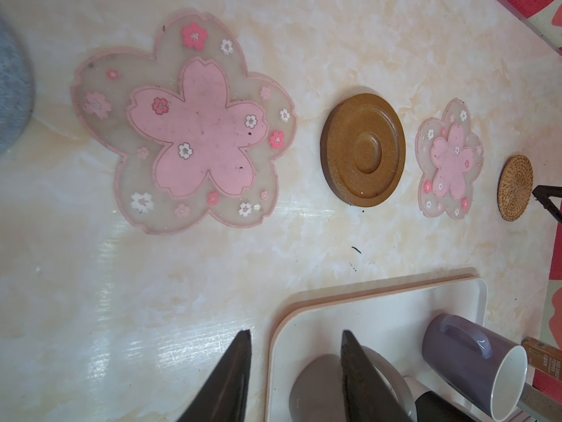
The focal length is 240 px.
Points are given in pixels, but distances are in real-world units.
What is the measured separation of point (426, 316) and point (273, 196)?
0.286m

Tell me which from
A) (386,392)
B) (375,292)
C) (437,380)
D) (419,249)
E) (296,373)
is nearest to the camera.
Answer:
(386,392)

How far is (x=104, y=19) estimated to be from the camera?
156 mm

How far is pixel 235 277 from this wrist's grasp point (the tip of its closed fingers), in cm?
12.2

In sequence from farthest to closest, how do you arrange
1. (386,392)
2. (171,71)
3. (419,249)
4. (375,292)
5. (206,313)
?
(419,249), (375,292), (206,313), (171,71), (386,392)

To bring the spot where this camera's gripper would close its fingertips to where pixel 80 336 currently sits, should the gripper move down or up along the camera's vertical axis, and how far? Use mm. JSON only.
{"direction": "down", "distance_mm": 31}

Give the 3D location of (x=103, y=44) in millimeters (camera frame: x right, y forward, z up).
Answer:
(-113, 157, 100)

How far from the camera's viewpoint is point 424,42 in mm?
269

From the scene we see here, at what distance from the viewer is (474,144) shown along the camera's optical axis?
0.328 m

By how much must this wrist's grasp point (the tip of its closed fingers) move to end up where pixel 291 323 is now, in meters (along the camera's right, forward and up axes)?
(0.005, 0.138, -0.055)

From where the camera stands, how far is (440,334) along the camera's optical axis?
309mm

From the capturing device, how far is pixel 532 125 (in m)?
0.397

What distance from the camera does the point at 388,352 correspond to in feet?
0.985

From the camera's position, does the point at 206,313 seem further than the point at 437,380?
No

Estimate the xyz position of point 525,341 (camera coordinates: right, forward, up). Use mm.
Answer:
(528, 475, -263)

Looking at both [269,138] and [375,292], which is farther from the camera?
[375,292]

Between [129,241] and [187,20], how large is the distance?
154 mm

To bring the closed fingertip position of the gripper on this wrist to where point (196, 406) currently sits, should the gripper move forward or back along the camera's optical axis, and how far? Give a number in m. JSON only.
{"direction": "back", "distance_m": 0.034}

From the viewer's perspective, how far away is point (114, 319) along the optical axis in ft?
0.583

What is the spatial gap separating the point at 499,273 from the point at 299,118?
0.465m

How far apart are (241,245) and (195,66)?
13.5 centimetres

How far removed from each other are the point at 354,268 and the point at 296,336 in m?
0.092

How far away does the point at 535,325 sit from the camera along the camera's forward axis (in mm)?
499

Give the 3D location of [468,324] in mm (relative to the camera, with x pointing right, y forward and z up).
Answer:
(221, 264, -125)

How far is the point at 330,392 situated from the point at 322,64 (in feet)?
0.941

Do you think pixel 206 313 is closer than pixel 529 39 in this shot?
Yes

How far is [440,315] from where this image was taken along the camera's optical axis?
0.332m
